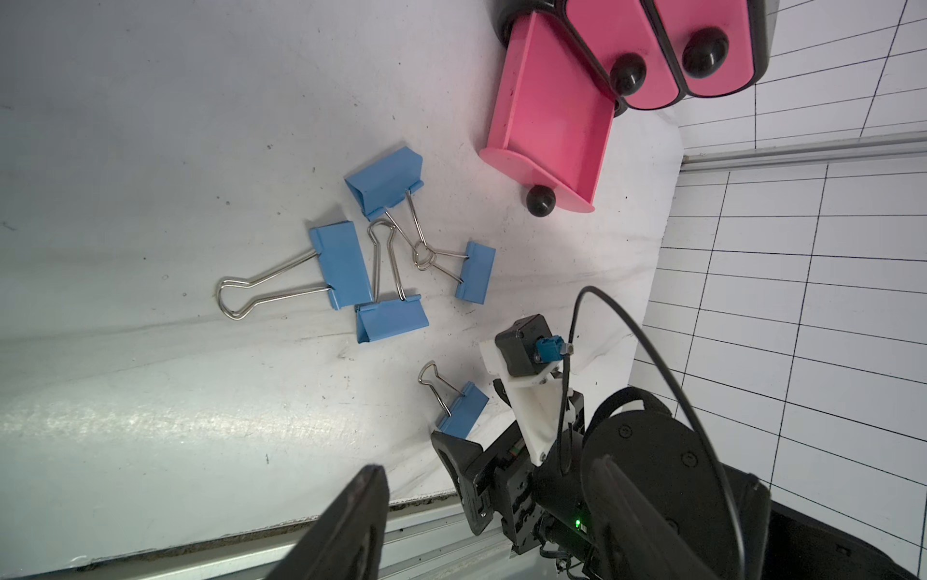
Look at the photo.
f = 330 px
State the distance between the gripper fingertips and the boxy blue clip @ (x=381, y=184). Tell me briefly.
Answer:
Around 18.2 cm, I'd say.
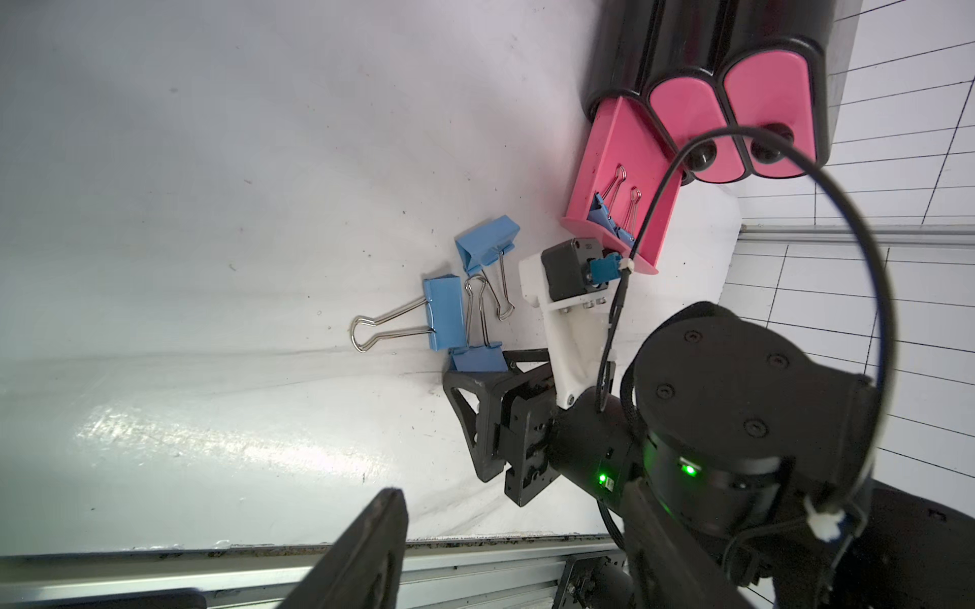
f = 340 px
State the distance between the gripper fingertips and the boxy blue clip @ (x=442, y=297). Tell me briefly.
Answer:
Around 17.1 cm, I'd say.
